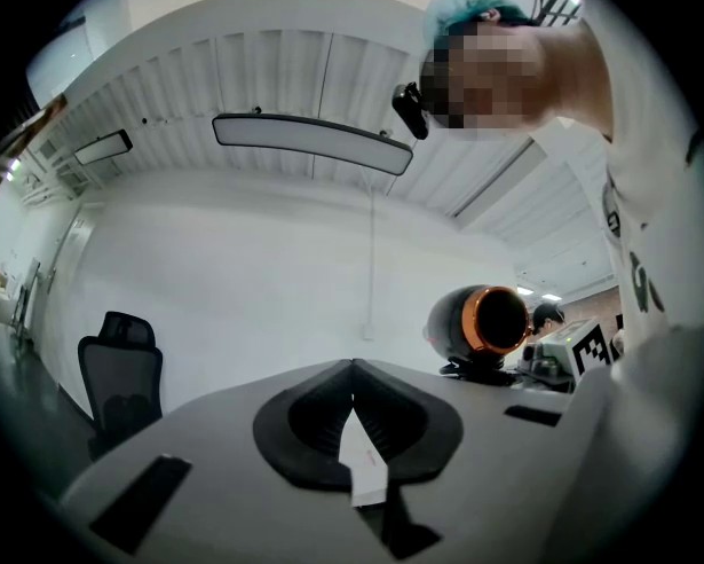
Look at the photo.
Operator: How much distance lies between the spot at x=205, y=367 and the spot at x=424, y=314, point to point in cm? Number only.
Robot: 145.4
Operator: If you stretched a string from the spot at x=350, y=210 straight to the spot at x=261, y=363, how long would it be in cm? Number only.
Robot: 126.0
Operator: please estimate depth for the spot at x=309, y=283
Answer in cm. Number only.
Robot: 107.4
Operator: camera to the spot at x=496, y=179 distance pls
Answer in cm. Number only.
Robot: 111.4
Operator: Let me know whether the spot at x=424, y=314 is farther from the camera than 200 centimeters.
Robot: No
